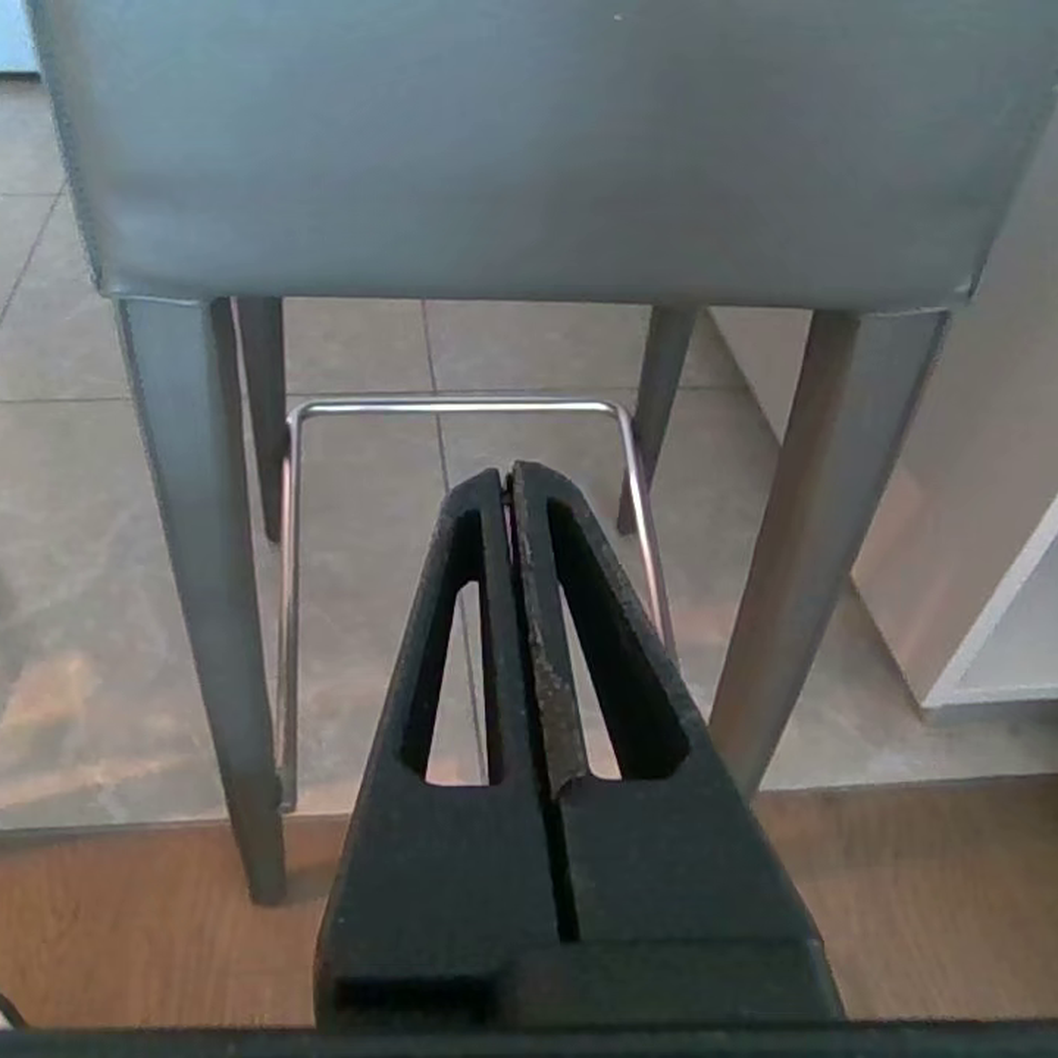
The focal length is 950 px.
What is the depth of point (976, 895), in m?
0.797
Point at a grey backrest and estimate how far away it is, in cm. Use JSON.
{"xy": [682, 152], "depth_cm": 36.9}
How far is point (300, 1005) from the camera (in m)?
0.728
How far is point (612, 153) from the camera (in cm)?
36.9
